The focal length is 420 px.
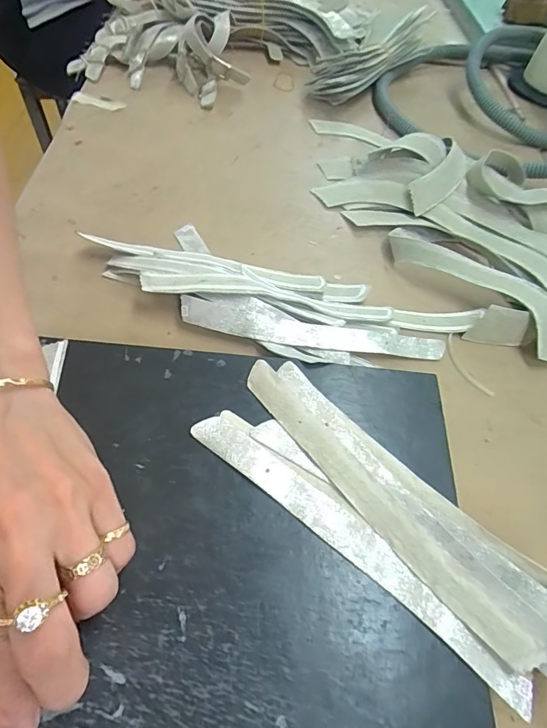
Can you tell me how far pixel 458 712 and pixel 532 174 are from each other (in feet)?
1.465

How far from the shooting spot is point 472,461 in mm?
264

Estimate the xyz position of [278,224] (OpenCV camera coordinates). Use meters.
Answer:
(0.005, -0.125, 0.378)

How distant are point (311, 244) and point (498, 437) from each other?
21.1cm

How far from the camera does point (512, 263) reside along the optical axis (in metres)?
0.358

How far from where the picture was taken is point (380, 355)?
30.2 cm

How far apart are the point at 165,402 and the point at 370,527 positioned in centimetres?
13.1

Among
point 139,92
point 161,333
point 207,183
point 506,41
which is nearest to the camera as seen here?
point 161,333

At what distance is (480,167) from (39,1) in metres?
0.860

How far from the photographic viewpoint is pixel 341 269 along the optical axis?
356 mm

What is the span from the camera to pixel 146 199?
1.268 feet

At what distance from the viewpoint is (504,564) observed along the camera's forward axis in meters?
0.197

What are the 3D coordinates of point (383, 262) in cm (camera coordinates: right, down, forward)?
(9.4, -8.7, 36.3)

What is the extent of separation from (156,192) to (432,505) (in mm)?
345

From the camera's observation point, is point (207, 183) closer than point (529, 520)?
No

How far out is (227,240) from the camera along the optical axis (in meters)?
0.361

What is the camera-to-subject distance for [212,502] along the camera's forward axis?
21.6cm

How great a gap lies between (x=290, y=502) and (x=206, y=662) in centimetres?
7.7

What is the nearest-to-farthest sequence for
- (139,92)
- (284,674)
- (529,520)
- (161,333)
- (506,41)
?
(284,674) → (529,520) → (161,333) → (139,92) → (506,41)

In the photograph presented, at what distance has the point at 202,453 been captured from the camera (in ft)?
0.756

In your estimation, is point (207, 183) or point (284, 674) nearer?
point (284, 674)

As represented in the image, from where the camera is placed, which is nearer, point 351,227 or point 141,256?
point 141,256

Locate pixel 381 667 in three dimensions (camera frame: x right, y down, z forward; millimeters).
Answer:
(47, 131, 183)
